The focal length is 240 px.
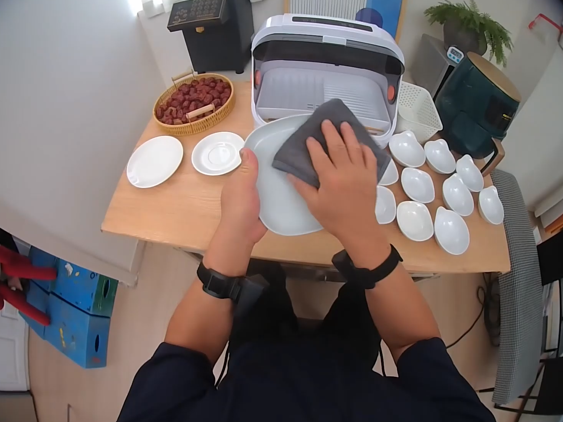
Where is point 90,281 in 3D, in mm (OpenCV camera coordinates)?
(-1055, 383, 937)

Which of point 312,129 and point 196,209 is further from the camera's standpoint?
point 196,209

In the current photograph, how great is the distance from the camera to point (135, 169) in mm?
543

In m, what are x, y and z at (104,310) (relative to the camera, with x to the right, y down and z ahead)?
(-1.015, 0.572, 0.980)

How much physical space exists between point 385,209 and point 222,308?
399 mm

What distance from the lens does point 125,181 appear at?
0.55 m

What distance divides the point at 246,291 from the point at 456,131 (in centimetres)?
72.8

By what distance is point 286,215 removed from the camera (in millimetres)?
347

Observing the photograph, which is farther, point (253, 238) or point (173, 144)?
point (173, 144)

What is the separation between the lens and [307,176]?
1.039ft

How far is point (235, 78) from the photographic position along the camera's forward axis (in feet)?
2.93

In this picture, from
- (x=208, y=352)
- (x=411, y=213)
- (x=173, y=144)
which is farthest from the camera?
(x=173, y=144)

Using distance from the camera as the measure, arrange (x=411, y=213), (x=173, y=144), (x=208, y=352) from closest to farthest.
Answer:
(x=208, y=352), (x=411, y=213), (x=173, y=144)

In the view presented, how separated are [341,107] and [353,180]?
123 millimetres

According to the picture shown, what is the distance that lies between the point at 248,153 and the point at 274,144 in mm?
48

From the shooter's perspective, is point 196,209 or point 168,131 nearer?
point 196,209

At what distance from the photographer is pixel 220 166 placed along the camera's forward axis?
54.8 centimetres

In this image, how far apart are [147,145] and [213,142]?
0.21 m

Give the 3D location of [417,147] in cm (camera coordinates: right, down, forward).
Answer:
(37.1, -17.5, 54.7)

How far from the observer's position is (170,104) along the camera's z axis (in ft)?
2.15

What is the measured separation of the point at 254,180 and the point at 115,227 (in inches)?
17.52

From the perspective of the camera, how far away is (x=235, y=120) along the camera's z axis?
27.91 inches

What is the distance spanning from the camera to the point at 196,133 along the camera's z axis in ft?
2.05
